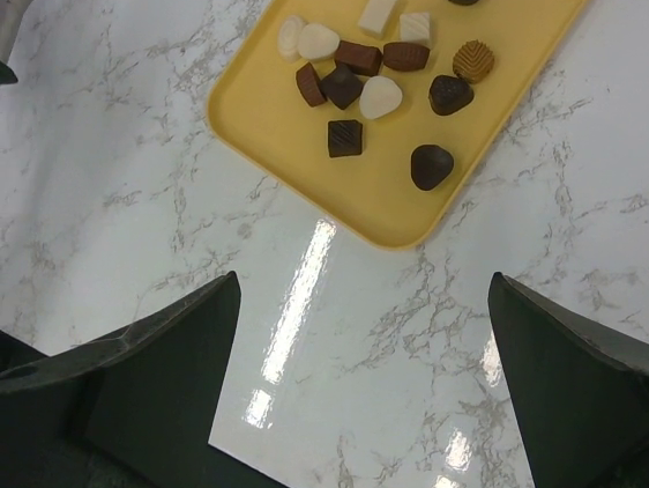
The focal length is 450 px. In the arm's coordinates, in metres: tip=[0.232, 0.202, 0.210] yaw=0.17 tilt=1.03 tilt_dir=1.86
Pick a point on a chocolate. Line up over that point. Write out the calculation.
Chocolate: at (342, 86)
Spot straight below the gripper: (414, 290)
Gap right in the image ≈ -0.051 m
Gap up in the image ≈ 0.157 m
Image right, in the arm's axes = (cos(yaw), sin(yaw)) = (cos(0.17), sin(0.17)) = (0.986, 0.169)
Image up, in the arm's axes = (-sin(yaw), cos(yaw)) = (-0.169, 0.986)
Move = gap right × image right + gap up × image up = -0.051 × (0.986, 0.169) + 0.157 × (-0.169, 0.986) = (-0.077, 0.146) m
Goal = tip + move = (0.232, 0.202) + (-0.077, 0.146) = (0.155, 0.348) m
Distance to move = √((-0.077)² + 0.146²) = 0.165 m
Lined up to begin with (within 0.02 m)? 0.165 ≥ 0.02, so no
